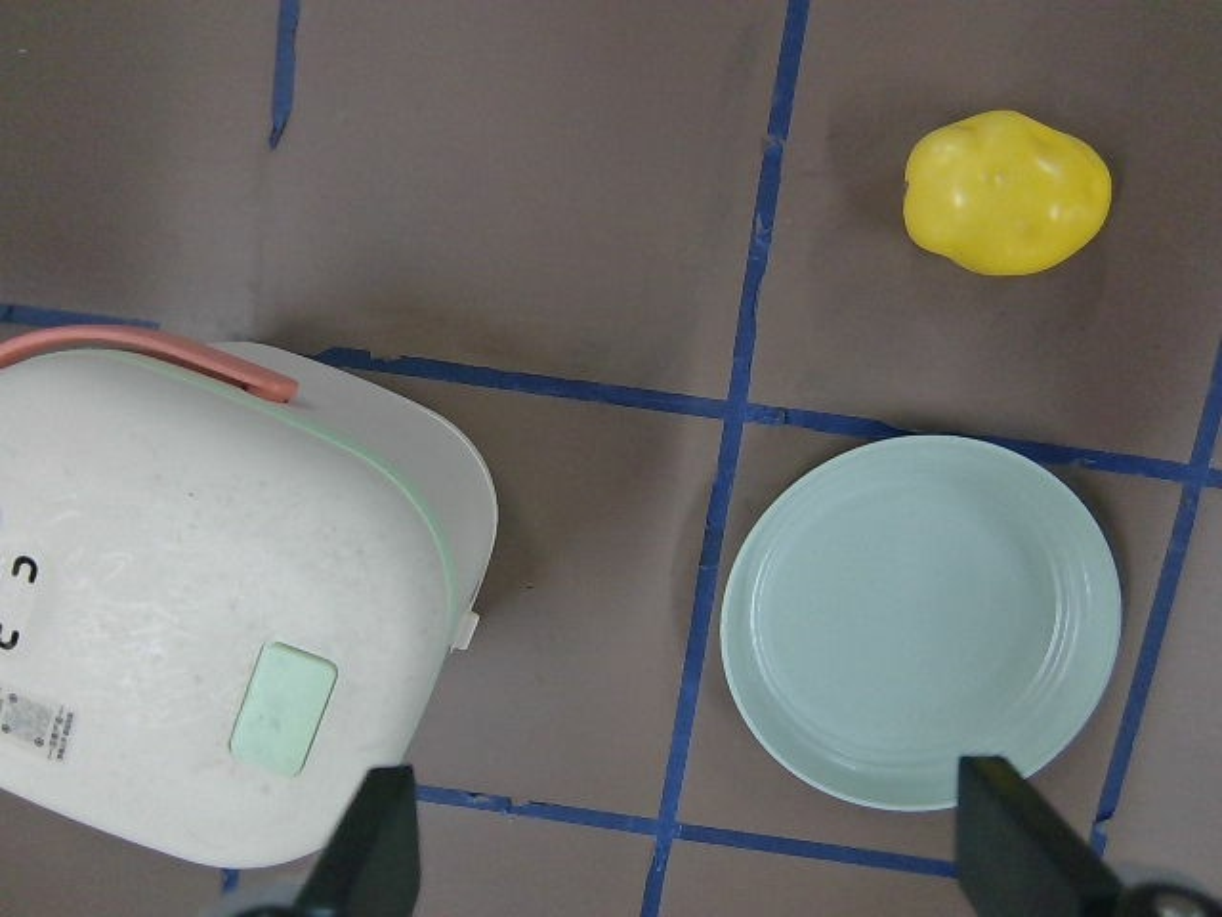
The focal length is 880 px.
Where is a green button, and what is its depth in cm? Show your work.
Pixel: (281, 705)
Edge pixels: (245, 695), (320, 723)
Size in pixels = sqrt((320 - 245)**2 + (723 - 695)**2) = 80 px
True size ~ 2.6 cm
Depth = focal length * true size / size in pixels = 880 * 2.6 / 80 = 28.6 cm
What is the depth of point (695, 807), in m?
0.492
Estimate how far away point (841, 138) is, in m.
0.427
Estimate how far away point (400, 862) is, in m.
0.136
